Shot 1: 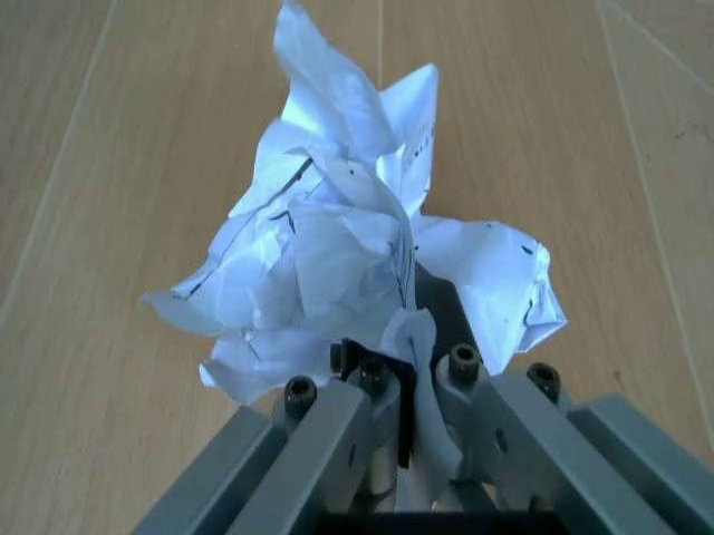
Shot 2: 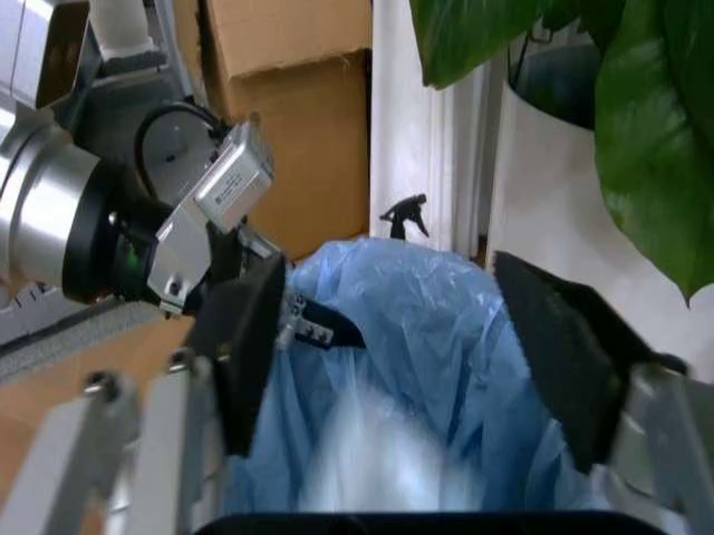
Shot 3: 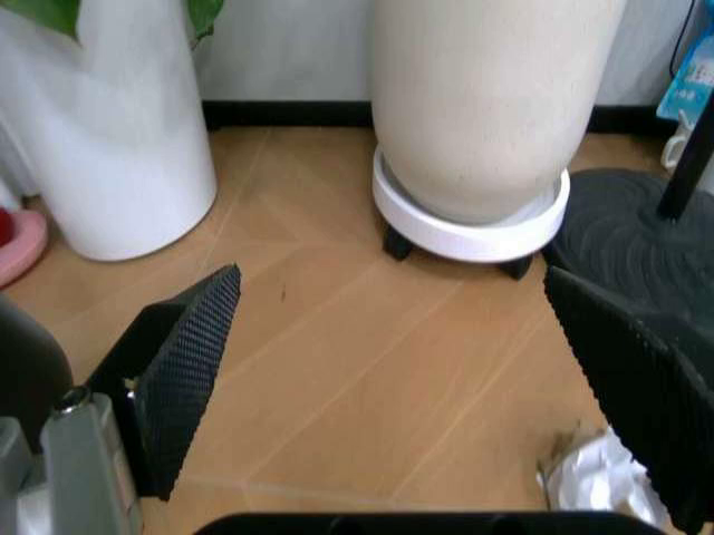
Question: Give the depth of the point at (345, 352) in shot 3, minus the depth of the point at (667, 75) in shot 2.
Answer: 33.7 cm.

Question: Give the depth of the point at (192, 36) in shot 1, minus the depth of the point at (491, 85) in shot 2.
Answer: -56.7 cm.

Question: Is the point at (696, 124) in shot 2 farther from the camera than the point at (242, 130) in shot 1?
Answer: Yep.

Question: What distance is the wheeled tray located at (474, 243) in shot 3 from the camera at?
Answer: 63.9 cm.

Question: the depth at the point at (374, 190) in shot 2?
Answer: 83.4 cm.

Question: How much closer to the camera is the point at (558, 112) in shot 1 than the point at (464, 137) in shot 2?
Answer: 55.7 cm.

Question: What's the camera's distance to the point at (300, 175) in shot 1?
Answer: 12.9 cm.

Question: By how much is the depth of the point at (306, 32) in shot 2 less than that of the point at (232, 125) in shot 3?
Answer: 40.8 cm.

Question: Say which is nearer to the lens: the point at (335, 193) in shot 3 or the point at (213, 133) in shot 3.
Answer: The point at (335, 193) in shot 3.

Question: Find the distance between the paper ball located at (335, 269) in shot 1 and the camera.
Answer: 11.8 cm.

